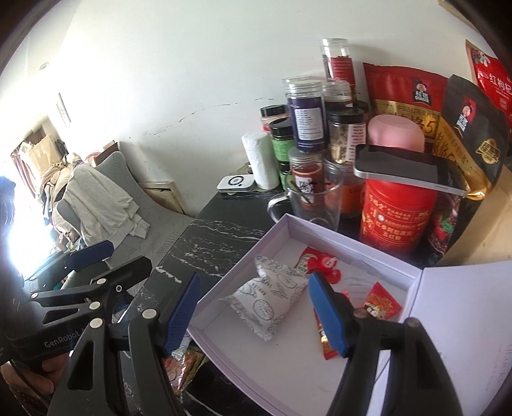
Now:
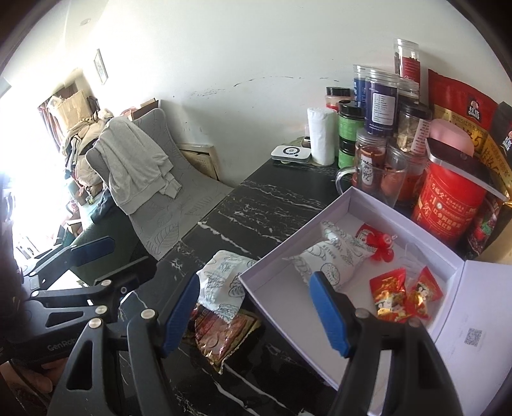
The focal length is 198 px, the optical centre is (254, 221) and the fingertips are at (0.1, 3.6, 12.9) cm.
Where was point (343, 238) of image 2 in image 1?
[277, 270]
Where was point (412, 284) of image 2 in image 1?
[358, 306]
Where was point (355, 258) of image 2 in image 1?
[288, 290]
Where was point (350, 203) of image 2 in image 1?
[290, 229]
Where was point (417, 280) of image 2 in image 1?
[365, 300]
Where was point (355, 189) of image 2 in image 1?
[289, 216]
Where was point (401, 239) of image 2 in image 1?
[346, 257]
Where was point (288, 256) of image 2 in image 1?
[224, 296]
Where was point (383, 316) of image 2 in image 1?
[326, 349]
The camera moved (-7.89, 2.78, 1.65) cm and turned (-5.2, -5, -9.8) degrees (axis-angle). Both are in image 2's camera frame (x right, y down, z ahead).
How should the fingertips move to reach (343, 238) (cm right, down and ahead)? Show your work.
In image 1: (277, 270)
Lens distortion: too large to triangulate
Depth by eye: about 24.0 cm
Right of the camera: about 11.7 cm
Down from the camera: about 2.2 cm
From the fingertips = (right, down, depth) - fingertips = (11.7, 2.2, 24.0) - (0.1, 3.6, 12.9) = (11.6, -1.4, 11.1) cm
Would the fingertips close on that exact spot? no
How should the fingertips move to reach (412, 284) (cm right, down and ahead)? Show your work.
In image 1: (358, 306)
Lens distortion: too large to triangulate
Depth by eye: about 19.2 cm
Right of the camera: about 21.2 cm
Down from the camera: about 8.4 cm
From the fingertips = (right, down, depth) - fingertips = (21.2, 8.4, 19.2) - (0.1, 3.6, 12.9) = (21.1, 4.8, 6.3) cm
Would the fingertips close on that exact spot? no
